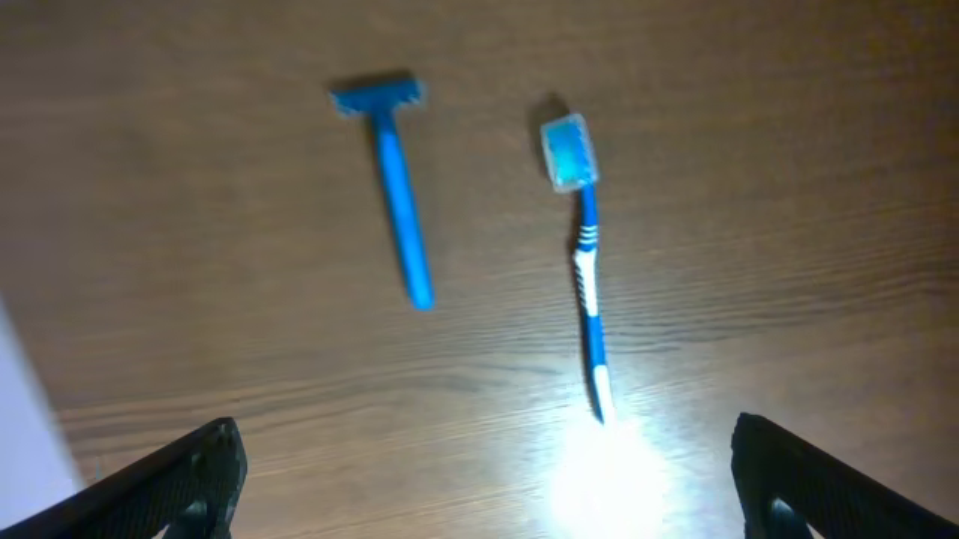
shift to point the fingers at the blue razor at 391,187 ... left by 4 centimeters, up by 1 centimeter
jaw tip to the blue-and-white toothbrush at 583,255 distance ... 19 centimeters
the blue razor at 391,187 forward offset from the fingertips along the gripper's pointing direction ... 16 centimeters
